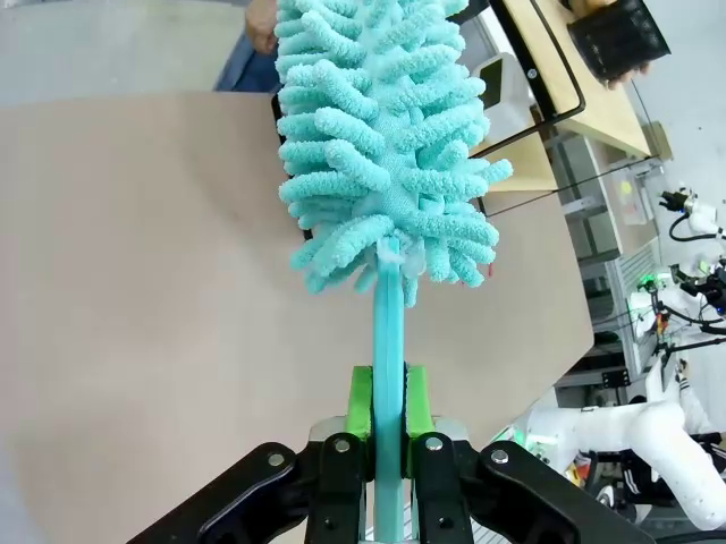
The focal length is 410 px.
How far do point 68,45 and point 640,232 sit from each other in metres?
2.74

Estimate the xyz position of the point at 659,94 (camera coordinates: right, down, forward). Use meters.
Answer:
(2.301, -1.429, 2.378)

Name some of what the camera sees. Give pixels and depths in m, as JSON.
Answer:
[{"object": "teal fluffy duster", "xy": [381, 136], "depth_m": 0.119}]

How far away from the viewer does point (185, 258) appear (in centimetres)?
41.4

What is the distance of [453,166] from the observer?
4.90 inches

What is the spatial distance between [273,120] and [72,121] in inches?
10.38

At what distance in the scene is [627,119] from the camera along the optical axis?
1.423 feet

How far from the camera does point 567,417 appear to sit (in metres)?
0.88

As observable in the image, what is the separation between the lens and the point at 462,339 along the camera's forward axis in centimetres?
65.4

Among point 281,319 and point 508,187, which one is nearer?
point 281,319

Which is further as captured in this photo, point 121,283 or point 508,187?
point 508,187

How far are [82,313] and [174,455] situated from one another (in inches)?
6.66

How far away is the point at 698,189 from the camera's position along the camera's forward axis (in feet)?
7.80

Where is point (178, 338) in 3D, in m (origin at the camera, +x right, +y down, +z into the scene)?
(-0.191, 0.062, 0.393)

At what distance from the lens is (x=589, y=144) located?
1621 millimetres

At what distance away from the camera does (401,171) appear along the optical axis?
121 millimetres

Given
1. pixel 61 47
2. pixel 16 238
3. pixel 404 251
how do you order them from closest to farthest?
pixel 404 251 < pixel 16 238 < pixel 61 47

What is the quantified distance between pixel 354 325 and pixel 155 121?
1.165ft
